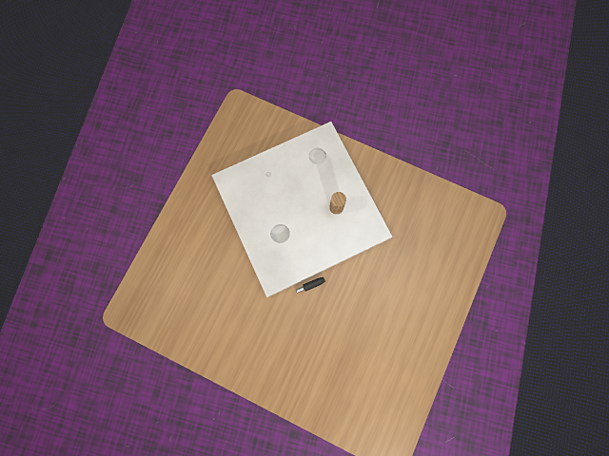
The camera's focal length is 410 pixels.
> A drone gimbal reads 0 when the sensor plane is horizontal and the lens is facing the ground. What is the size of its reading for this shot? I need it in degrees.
12
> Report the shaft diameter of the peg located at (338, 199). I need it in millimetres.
19
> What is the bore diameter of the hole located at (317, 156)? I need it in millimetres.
24
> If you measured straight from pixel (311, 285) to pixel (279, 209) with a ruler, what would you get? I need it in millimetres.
110
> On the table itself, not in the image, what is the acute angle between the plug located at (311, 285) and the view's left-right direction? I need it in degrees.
23
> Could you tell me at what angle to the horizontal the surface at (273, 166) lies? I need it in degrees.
1
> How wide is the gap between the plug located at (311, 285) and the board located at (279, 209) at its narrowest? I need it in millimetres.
5
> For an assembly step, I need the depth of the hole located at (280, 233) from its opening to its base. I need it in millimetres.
11
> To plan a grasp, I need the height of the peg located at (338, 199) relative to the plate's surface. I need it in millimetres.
41
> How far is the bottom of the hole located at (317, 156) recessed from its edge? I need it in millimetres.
6
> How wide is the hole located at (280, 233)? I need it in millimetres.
26
